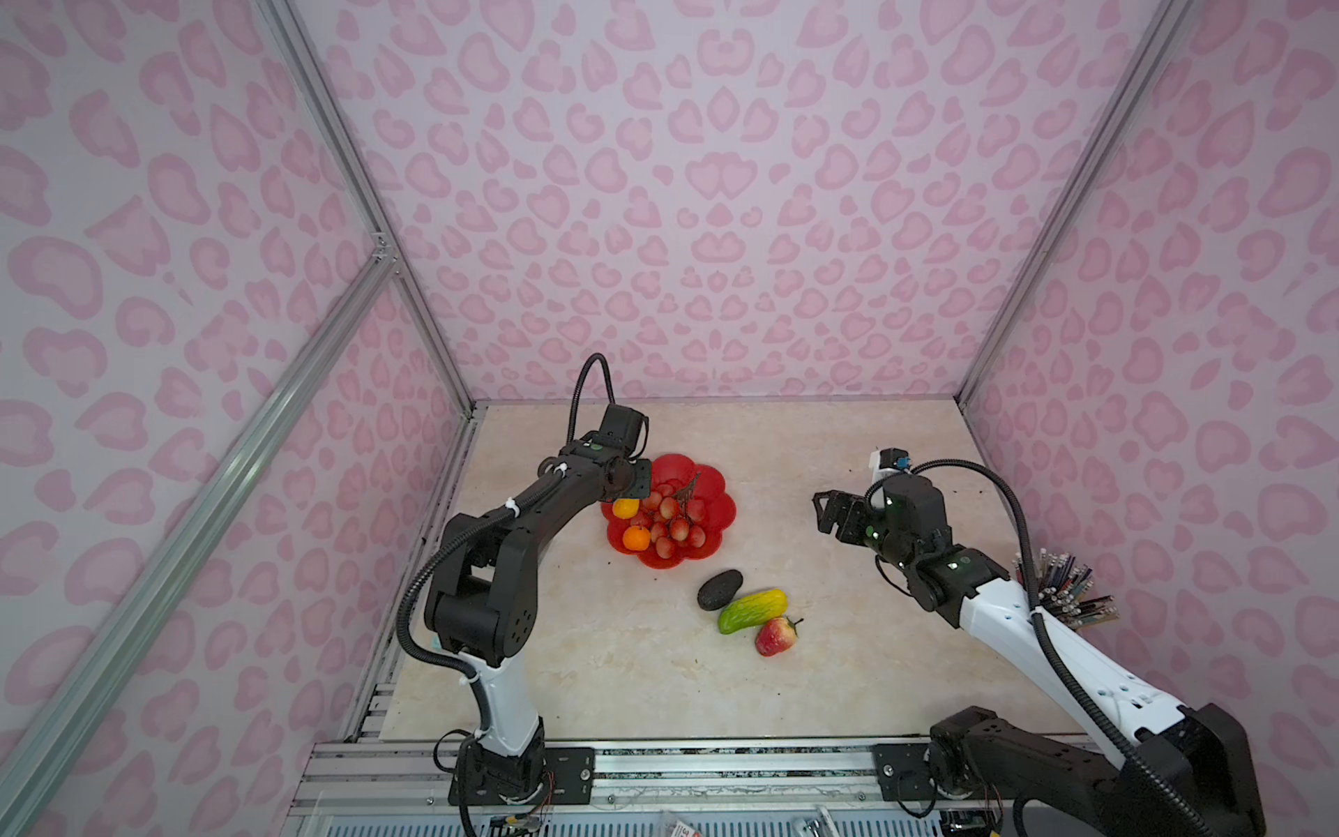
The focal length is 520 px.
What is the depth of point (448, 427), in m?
1.213
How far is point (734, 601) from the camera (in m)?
0.895
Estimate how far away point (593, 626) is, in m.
0.895
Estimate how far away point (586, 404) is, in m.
1.246
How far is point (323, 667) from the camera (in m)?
0.801
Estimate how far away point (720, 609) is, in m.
0.890
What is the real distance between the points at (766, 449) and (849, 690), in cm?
50.0
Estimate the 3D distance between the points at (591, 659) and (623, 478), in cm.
33.1
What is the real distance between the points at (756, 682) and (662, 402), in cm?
65.3
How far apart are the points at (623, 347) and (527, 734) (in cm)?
77.3
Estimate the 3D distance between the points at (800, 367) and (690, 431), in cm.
29.4
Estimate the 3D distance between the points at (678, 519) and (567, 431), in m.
0.320
